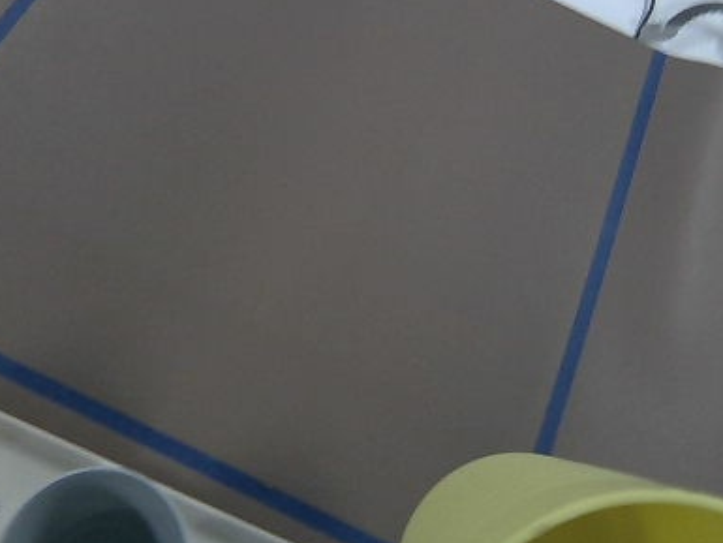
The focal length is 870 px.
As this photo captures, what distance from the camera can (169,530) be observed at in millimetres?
378

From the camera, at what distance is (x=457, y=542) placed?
194 millimetres

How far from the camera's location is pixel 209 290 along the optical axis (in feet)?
1.631

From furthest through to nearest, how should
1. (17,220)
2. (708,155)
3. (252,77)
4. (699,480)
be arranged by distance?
(708,155) → (252,77) → (699,480) → (17,220)

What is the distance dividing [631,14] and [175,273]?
0.519 metres

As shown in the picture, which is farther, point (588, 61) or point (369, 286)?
point (588, 61)

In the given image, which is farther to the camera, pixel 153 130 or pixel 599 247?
pixel 599 247

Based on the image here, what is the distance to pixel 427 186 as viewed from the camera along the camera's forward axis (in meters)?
0.554

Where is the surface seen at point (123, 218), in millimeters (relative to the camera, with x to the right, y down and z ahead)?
(-138, -30, 502)

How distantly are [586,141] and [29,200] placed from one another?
0.361 meters

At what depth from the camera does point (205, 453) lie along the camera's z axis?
462mm

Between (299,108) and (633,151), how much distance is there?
9.15 inches

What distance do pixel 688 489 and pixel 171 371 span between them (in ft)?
0.990

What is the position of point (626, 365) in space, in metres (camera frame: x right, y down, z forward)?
(0.160, 0.056, 0.536)

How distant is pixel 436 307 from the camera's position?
52.4cm

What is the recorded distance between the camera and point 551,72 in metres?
0.610

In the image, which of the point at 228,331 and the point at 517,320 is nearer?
the point at 228,331

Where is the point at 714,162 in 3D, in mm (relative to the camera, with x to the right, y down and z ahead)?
(246, -76, 609)

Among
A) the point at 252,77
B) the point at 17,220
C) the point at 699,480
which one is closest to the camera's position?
the point at 17,220

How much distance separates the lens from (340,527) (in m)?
0.463

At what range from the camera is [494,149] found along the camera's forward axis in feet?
1.889

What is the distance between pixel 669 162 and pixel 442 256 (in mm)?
187

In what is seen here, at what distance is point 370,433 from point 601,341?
15.8 centimetres
